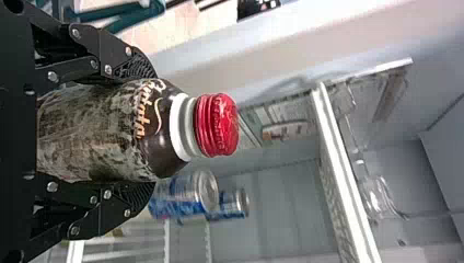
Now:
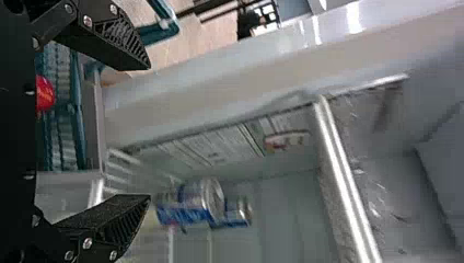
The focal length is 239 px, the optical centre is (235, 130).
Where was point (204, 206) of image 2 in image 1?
[196, 199]
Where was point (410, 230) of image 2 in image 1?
[410, 221]
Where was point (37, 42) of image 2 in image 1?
on the gripper
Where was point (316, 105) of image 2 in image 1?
[315, 93]
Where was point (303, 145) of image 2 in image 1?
[301, 135]
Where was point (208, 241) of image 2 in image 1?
[206, 233]
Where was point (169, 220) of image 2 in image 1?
[160, 214]
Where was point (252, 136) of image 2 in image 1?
[248, 126]
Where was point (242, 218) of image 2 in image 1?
[238, 210]
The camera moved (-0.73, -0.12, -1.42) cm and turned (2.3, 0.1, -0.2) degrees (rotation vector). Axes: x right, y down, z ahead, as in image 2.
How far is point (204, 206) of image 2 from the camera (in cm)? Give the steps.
Match in image 1: (196, 199)
Lens distortion: small
Corrected for the turn = (196, 199) rotated by (-2.3, -0.1, 0.2) degrees = (195, 209)
Disparity in x = 195 - 204 = -9 px, too small to triangulate
Estimated depth: about 27.0 cm
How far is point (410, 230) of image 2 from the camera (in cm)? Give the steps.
Match in image 1: (410, 221)
Lens distortion: small
Corrected for the turn = (410, 221) rotated by (-2.3, -0.1, 0.2) degrees = (412, 233)
Disparity in y = 233 - 230 = 3 px, too small to triangulate
Estimated depth: about 44.8 cm
